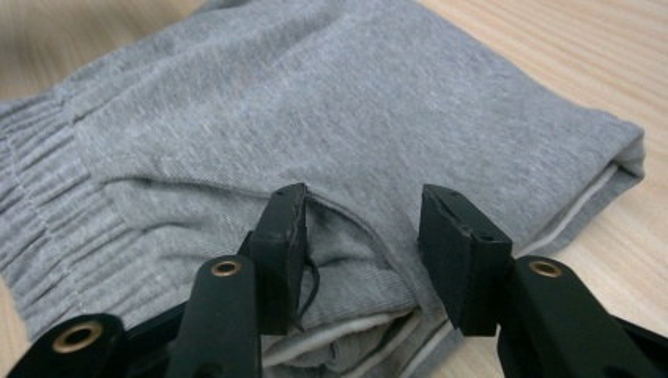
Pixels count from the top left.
Operator: Which sits closer to the camera, the garment seen at column 315, row 103 or pixel column 511, row 344, in this frame?
Robot: pixel column 511, row 344
Operator: Compare pixel column 593, row 282 with pixel column 71, row 254: which one is closer to the camera?
Robot: pixel column 71, row 254
Operator: Determine whether pixel column 659, row 185 or pixel column 148, row 345 is closer to the camera.
Robot: pixel column 148, row 345
Operator: In this picture, how far from the camera is pixel column 40, row 270, in cm? Number only.
Robot: 9.3
Operator: How far from the camera would you say pixel column 350, row 276 is, in cm? Number only.
Robot: 9.0
Operator: Give me the direct distance from the garment seen at column 315, row 103 to pixel column 71, row 254. Give it in cm. Number only.
Robot: 8.7
Operator: Give the 3D distance separating pixel column 659, row 185 and pixel column 148, row 345. Give it in cm. Number only.
Robot: 18.7
